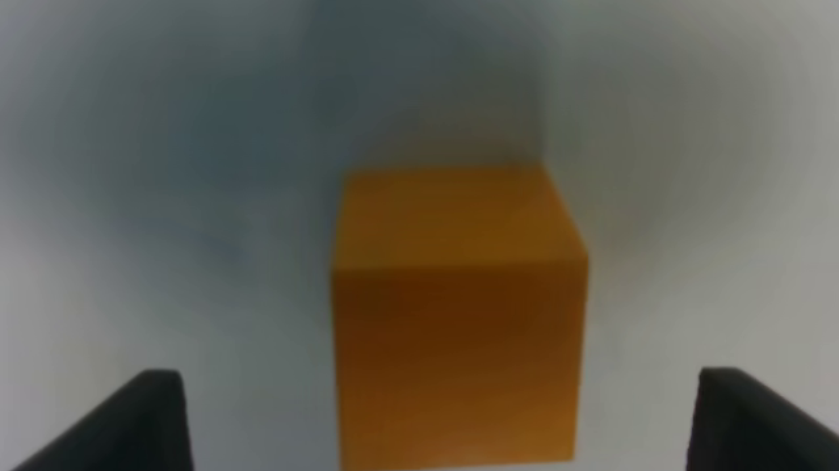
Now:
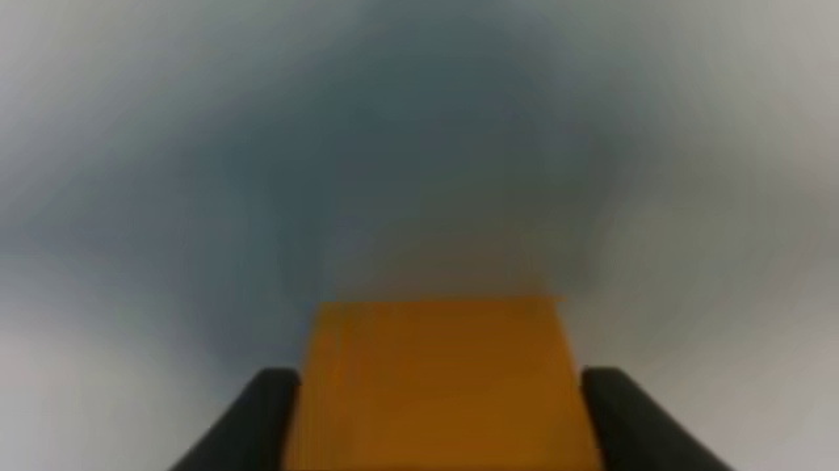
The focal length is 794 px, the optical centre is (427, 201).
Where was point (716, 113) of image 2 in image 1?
[619, 1]
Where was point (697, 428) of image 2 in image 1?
[626, 289]
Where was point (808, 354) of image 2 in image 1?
[713, 215]
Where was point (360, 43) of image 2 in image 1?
out of view
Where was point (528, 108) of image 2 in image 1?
[462, 3]
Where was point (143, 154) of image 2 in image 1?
[132, 59]
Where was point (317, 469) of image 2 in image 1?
moved
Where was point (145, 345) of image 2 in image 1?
[141, 238]
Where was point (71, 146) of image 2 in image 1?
[69, 55]
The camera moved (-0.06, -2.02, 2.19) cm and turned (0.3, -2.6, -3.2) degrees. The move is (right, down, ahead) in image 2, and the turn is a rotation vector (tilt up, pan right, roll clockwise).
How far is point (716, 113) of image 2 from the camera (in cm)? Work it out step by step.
Same point in image 1: (619, 1)
Lens distortion: small
Corrected for the turn = (619, 1) rotated by (-0.3, 2.6, 3.2) degrees = (668, 15)
Parallax in y = 15 - 113 = -98 px
Pixels from centre = 15 - 201 = -186 px
Depth = (focal length × move down - pixels from centre × move ahead) / parallax = (794 × (-2.02) - (-186) × 2.19) / (-98) = (-1603.88 - (-407.34)) / (-98) = -1196.54 / (-98) = 12.2 cm
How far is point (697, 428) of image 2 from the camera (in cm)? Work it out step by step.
Same point in image 1: (626, 289)
Lens distortion: small
Corrected for the turn = (626, 289) rotated by (-0.3, 2.6, 3.2) degrees = (659, 306)
Parallax in y = 306 - 428 = -122 px
Pixels from centre = 306 - 201 = 105 px
Depth = (focal length × move down - pixels from centre × move ahead) / parallax = (794 × (-2.02) - 105 × 2.19) / (-122) = (-1603.88 - 229.95) / (-122) = -1833.83 / (-122) = 15.0 cm
